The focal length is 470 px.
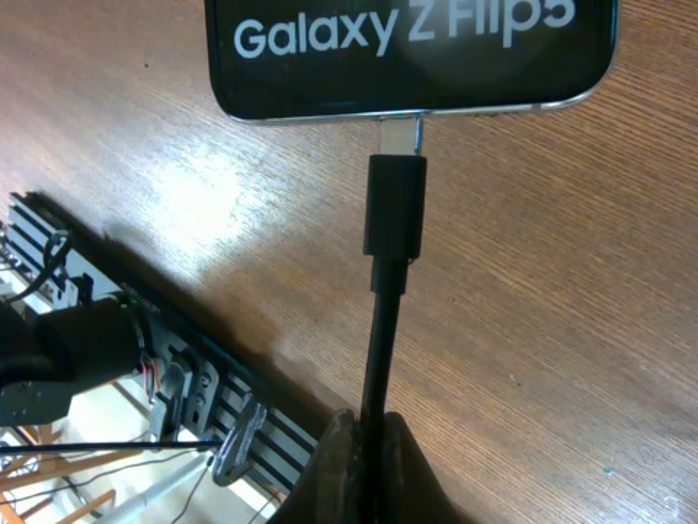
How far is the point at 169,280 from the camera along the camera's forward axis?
39.5cm

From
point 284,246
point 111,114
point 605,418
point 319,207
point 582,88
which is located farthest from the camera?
point 111,114

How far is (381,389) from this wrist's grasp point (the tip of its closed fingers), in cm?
1.3

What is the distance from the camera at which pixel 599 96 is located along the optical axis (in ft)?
0.690

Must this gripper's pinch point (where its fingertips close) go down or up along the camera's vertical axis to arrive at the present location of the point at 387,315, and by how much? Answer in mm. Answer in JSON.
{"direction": "up", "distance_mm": 25}

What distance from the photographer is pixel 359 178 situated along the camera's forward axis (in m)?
0.284

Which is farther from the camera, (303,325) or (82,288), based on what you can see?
(82,288)

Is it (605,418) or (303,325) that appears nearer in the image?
(605,418)

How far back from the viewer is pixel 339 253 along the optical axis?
0.989 feet

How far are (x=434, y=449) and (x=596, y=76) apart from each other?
0.864ft

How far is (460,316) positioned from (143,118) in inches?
11.38

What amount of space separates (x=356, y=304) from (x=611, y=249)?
0.149m

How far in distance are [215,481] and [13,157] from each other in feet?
1.256

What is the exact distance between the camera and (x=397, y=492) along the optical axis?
0.062m

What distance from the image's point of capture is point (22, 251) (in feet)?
1.542

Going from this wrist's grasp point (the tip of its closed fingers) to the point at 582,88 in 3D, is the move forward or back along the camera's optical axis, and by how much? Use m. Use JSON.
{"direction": "back", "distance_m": 0.025}

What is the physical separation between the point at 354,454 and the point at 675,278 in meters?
0.201

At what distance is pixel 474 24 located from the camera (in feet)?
0.238

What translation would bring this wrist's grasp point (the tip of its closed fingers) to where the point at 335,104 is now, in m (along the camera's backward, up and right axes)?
(0.013, 0.062, -0.007)

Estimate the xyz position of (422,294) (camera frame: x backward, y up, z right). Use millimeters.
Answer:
(-275, -19, 43)

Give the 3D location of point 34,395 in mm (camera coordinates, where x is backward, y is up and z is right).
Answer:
(-298, -81, -192)

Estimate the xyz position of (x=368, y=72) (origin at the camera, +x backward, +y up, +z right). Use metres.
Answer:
(-0.079, 0.032, 0.003)

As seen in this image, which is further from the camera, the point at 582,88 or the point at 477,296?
the point at 477,296

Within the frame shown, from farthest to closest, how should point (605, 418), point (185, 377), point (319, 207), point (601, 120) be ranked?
point (185, 377)
point (319, 207)
point (605, 418)
point (601, 120)

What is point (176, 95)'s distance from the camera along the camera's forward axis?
35.4 centimetres

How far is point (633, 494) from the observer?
0.231 metres

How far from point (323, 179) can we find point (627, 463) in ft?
0.755
